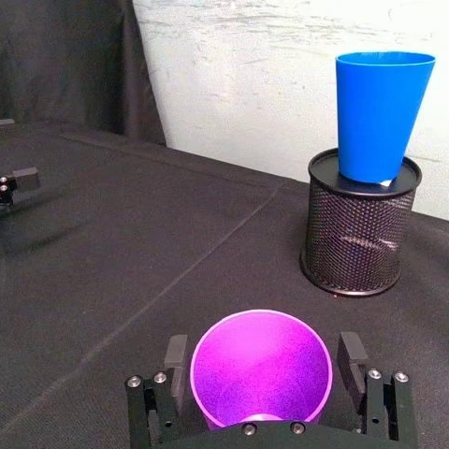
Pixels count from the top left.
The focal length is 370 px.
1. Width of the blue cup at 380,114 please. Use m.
0.051 m
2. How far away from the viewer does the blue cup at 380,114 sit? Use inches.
9.2 in
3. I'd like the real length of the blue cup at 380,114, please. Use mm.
95 mm
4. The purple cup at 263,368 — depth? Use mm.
176 mm
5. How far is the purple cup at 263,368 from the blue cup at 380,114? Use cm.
17.0 cm
